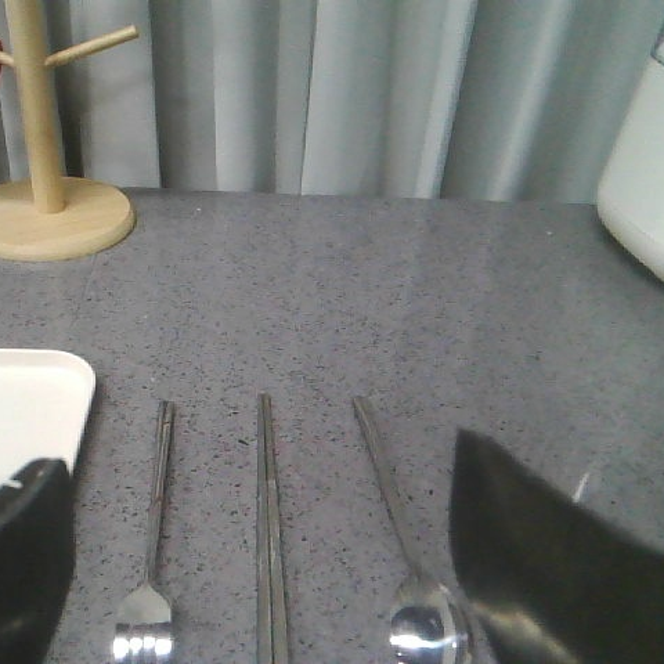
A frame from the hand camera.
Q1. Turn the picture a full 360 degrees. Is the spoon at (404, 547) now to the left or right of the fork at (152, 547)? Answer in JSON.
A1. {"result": "right"}

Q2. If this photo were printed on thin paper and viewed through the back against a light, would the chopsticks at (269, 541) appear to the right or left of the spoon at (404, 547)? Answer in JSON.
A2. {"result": "right"}

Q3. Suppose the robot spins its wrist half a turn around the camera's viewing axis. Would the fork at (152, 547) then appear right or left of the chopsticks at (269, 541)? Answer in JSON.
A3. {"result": "right"}

